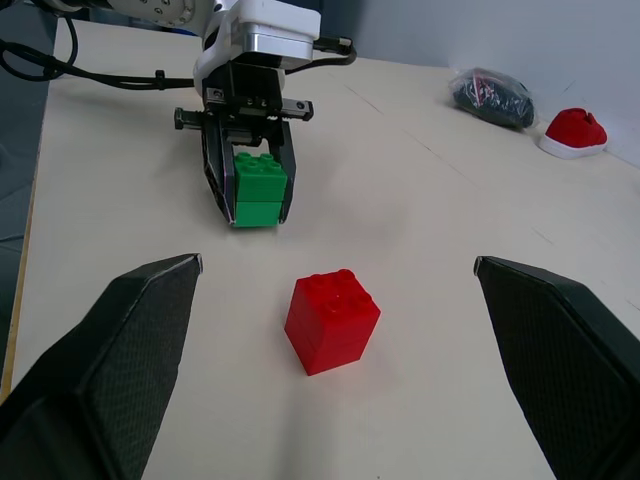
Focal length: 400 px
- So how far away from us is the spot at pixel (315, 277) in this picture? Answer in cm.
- 18.7 centimeters
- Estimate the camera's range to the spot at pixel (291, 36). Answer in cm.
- 21.3 centimeters
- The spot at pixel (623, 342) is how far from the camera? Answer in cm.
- 6.0 centimeters
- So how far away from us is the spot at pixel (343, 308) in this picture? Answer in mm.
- 176 millimeters
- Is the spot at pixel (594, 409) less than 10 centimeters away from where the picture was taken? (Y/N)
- Y
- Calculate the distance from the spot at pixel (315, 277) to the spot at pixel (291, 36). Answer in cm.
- 13.1 centimeters
